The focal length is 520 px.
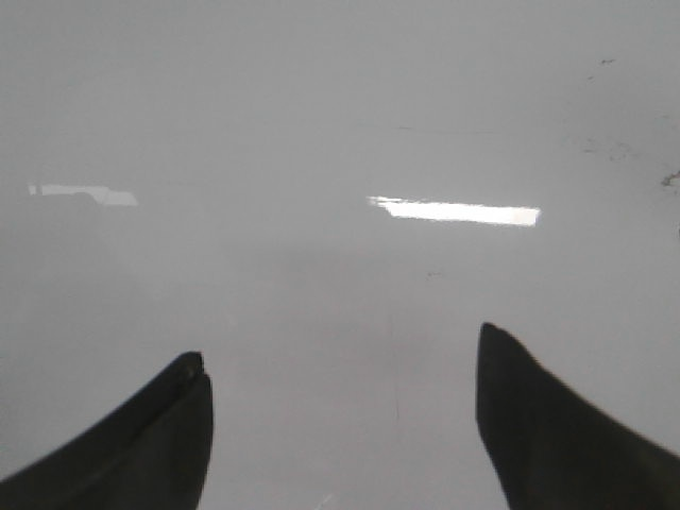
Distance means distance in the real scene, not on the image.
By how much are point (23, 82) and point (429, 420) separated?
0.385 metres

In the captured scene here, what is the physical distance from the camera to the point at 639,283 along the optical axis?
0.347m

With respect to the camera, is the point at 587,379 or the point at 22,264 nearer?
the point at 587,379

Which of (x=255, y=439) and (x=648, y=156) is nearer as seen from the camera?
(x=648, y=156)

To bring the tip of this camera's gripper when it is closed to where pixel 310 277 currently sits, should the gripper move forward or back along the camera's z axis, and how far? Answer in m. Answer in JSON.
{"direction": "forward", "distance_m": 0.254}

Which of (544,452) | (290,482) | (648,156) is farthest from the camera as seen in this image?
(290,482)

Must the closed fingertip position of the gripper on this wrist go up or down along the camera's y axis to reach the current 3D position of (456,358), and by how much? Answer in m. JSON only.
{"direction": "down", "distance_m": 0.048}

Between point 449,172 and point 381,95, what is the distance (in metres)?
0.071

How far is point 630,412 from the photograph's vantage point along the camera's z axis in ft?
1.148

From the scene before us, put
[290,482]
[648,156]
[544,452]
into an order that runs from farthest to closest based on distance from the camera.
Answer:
[290,482]
[648,156]
[544,452]

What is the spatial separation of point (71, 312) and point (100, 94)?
0.163 m

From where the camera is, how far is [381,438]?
369 millimetres

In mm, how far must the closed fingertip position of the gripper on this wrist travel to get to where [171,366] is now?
38

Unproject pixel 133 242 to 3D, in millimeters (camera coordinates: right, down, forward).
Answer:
(-149, 0, 385)

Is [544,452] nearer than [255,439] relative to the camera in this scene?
Yes

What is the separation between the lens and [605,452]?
0.072 m

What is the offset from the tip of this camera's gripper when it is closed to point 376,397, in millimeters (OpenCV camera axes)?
(25, 77, 251)

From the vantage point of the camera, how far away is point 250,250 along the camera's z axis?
1.230 ft

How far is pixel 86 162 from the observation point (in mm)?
389

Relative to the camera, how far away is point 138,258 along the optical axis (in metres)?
0.385

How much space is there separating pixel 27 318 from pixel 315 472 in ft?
0.798

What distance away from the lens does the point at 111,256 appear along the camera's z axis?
15.26 inches

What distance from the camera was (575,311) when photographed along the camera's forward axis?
35.2 cm

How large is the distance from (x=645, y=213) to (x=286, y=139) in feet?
0.803

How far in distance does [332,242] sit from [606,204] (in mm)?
184

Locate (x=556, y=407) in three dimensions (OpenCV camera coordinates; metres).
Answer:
(0.035, 0.026, 0.085)

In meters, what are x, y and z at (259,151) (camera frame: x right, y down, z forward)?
(-0.055, -0.065, 0.373)
